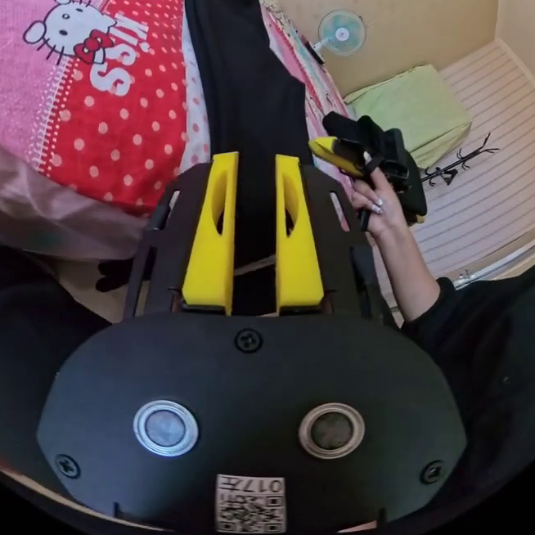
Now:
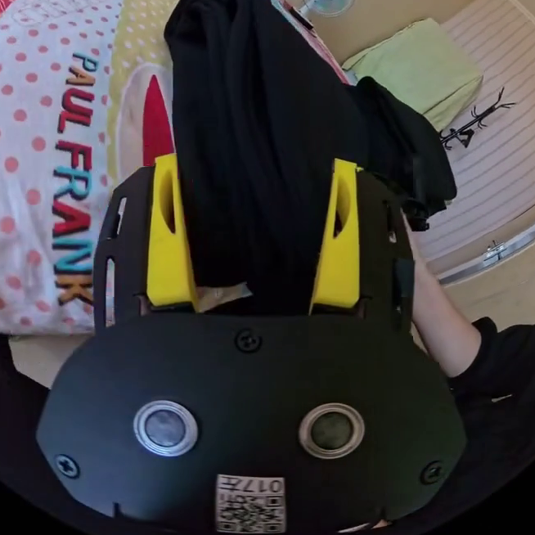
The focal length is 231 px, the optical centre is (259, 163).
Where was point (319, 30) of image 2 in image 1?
[329, 66]
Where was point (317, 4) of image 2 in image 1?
[331, 43]
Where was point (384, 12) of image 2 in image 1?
[388, 56]
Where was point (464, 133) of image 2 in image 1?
[448, 172]
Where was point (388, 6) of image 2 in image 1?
[392, 51]
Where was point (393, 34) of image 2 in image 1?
[394, 76]
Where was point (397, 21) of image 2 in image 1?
[399, 65]
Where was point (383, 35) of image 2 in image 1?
[384, 76]
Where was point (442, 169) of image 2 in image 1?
[415, 190]
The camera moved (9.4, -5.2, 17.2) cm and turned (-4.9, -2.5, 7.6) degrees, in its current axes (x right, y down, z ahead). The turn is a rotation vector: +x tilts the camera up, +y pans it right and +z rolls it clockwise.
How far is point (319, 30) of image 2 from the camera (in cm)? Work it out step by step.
Same point in image 1: (329, 66)
Lens distortion: too large to triangulate
Depth ≈ 177.5 cm
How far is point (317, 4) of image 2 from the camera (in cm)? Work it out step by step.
Same point in image 1: (331, 43)
Lens distortion: too large to triangulate
Depth ≈ 130.0 cm
